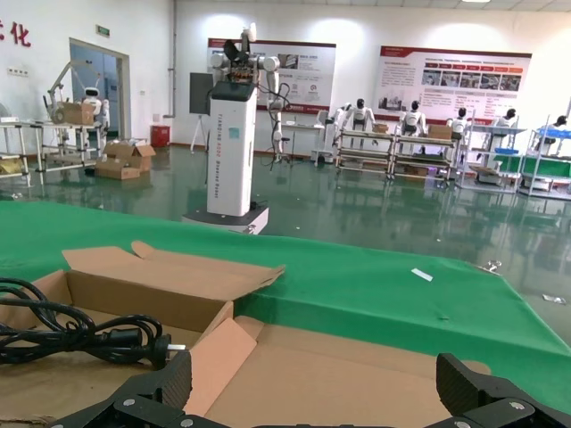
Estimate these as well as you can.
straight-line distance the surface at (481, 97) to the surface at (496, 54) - 0.7 m.
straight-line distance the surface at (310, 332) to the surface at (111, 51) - 6.7 m.
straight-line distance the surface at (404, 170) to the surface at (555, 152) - 2.1 m.
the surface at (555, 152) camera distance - 5.0 m.
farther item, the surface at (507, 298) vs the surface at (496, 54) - The surface at (496, 54).
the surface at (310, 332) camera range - 0.5 m.
